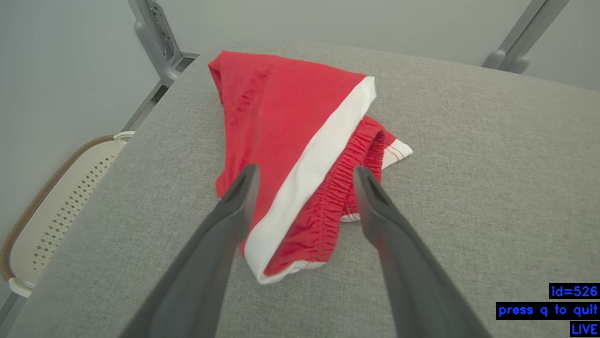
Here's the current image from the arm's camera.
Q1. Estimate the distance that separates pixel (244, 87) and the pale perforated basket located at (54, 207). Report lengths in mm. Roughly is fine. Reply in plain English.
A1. A string stretched from pixel (244, 87) to the pale perforated basket located at (54, 207) would measure 534 mm.

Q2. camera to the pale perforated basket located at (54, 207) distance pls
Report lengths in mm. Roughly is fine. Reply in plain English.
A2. The pale perforated basket located at (54, 207) is at a depth of 447 mm.

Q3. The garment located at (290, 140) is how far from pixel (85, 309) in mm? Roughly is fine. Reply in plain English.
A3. The distance separating pixel (85, 309) and the garment located at (290, 140) is roughly 189 mm.

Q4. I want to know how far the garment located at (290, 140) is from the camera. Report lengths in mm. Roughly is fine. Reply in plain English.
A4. The garment located at (290, 140) is at a depth of 161 mm.

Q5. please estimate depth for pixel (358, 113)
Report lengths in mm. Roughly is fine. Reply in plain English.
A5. By my estimate, pixel (358, 113) is 173 mm from the camera.

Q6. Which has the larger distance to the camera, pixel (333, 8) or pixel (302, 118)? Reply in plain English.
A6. For pixel (333, 8) versus pixel (302, 118), the deeper object is pixel (333, 8).

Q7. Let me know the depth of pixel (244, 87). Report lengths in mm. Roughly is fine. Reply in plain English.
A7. The distance between the lens and pixel (244, 87) is 194 mm.

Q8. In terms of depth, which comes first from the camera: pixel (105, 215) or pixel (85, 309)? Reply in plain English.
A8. Comparing pixel (105, 215) with pixel (85, 309), the nearer to the camera is pixel (85, 309).

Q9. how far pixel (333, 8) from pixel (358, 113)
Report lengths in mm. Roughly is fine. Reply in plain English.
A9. A straight line from pixel (333, 8) to pixel (358, 113) would be 547 mm long.

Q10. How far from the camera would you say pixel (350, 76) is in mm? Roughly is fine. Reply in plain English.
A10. By my estimate, pixel (350, 76) is 191 mm from the camera.

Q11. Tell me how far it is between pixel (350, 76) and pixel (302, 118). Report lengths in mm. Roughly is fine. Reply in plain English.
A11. The distance of pixel (350, 76) from pixel (302, 118) is about 62 mm.

